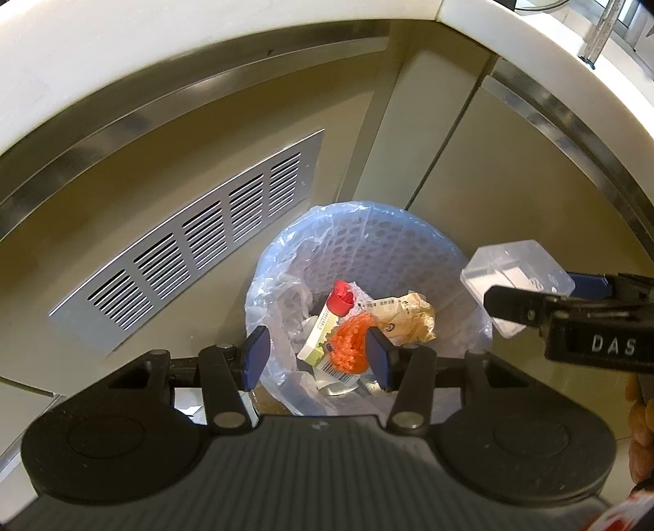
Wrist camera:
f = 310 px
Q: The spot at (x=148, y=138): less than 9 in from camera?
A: Yes.
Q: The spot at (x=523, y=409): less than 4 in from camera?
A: Yes.
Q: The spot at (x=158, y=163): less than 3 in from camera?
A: No.
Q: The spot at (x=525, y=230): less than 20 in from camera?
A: Yes.
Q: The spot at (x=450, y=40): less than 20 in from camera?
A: Yes.
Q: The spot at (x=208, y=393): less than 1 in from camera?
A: No.
